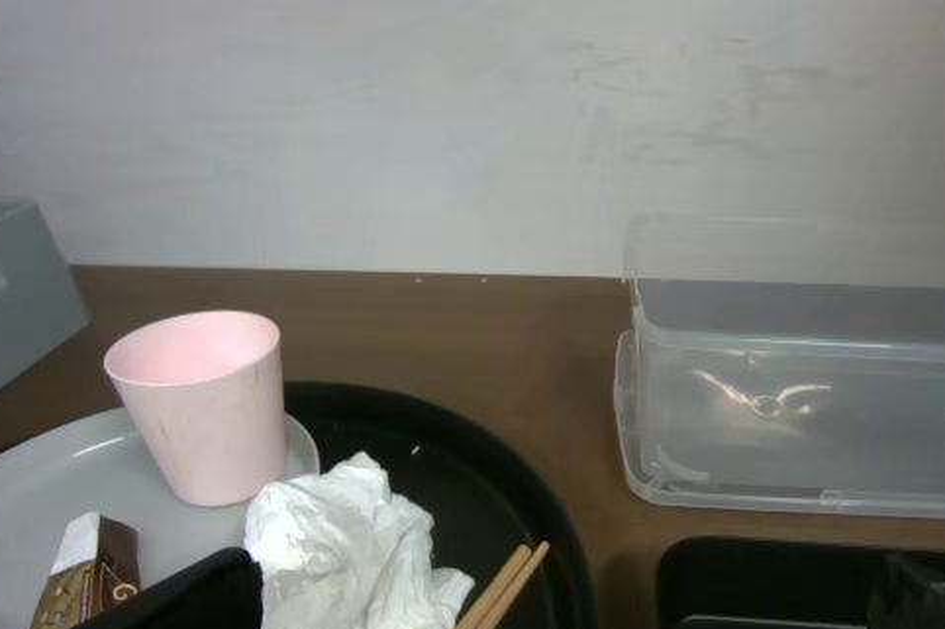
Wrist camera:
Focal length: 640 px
Would pushing the pink cup @ [206, 422] toward the gripper mean moving it rightward in the camera's view? yes
If a spotlight crossed the photo starting at the left edge, would it light the grey-white plate @ [81, 471] after or before lighting the centre? before
